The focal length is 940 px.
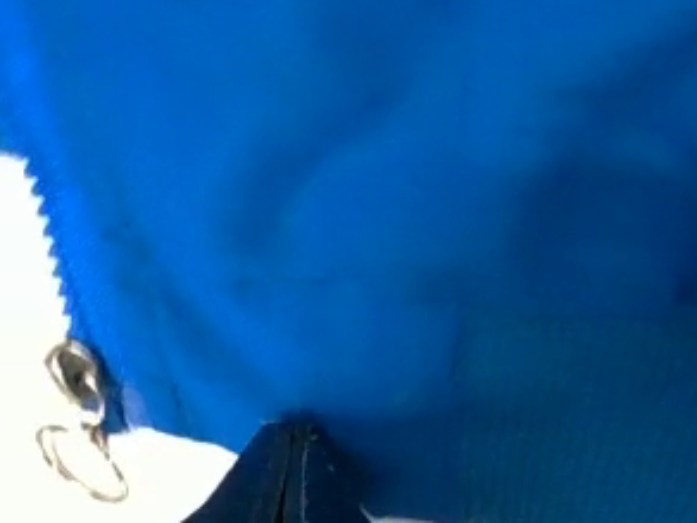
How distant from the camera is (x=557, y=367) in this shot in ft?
0.39

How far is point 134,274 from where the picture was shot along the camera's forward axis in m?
0.14

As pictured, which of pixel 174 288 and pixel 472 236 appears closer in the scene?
pixel 472 236

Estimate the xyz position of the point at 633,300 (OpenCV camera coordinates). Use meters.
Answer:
(0.034, 0.005, 0.111)

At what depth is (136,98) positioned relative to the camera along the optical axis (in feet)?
0.41

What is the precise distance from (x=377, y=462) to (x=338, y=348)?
2.0 cm

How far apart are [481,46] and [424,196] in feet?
0.07

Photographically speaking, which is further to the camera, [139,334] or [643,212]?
[139,334]

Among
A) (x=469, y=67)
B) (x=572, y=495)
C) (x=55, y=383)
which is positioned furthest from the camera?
(x=55, y=383)

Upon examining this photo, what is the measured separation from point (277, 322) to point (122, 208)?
1.09 inches

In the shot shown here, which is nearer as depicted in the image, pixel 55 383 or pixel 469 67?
pixel 469 67

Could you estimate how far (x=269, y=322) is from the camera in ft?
0.44

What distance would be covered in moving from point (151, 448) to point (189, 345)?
0.03m

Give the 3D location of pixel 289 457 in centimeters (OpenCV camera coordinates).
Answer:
(-0.8, 2.7, 12.7)

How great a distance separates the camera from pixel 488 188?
111 mm

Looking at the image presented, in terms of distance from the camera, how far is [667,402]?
116mm

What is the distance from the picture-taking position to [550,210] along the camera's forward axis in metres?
0.11

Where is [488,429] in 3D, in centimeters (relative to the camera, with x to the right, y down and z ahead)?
(1.9, 2.3, 12.8)

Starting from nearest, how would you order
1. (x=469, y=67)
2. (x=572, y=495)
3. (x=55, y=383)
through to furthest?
1. (x=469, y=67)
2. (x=572, y=495)
3. (x=55, y=383)

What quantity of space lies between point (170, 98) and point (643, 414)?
73mm

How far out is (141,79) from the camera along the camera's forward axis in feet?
0.40

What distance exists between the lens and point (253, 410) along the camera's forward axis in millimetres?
143
